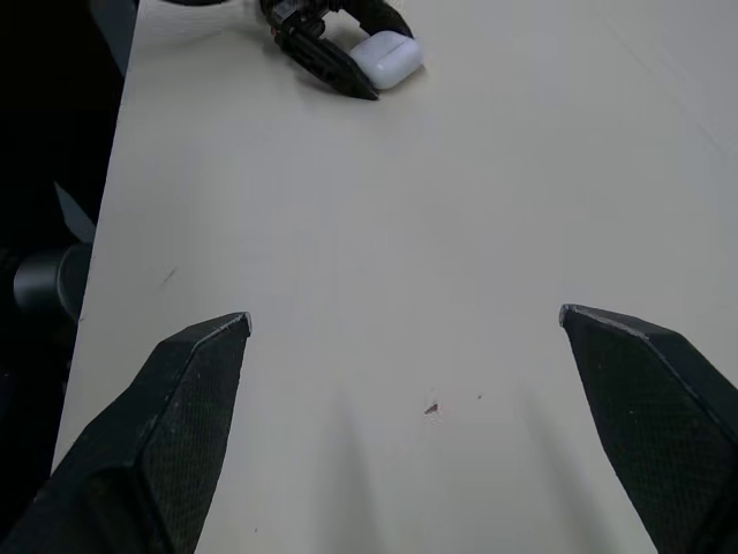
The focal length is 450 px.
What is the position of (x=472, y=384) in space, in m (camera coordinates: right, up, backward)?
(0.044, -0.046, -0.197)

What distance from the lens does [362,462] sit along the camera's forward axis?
7.14 inches

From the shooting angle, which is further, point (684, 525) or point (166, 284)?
point (166, 284)

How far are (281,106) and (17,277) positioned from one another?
0.820 ft

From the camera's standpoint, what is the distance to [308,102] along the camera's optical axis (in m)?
0.316

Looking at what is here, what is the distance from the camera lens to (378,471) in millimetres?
179

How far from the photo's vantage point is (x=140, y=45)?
0.360 m

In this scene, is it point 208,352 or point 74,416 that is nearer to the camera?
point 208,352

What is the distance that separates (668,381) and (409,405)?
136 millimetres

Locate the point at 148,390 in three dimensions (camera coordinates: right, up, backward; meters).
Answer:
(-0.033, -0.016, -0.066)

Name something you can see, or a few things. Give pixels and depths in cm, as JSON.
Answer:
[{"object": "case", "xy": [389, 58], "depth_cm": 31.0}]

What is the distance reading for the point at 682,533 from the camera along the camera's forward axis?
6.4 centimetres

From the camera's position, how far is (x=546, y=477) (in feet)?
0.535

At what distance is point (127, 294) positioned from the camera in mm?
234

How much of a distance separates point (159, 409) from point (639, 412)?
0.076 m

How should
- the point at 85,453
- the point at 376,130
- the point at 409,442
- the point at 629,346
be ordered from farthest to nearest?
the point at 376,130 → the point at 409,442 → the point at 629,346 → the point at 85,453

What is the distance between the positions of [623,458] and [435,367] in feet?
0.412

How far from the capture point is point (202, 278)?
0.778ft
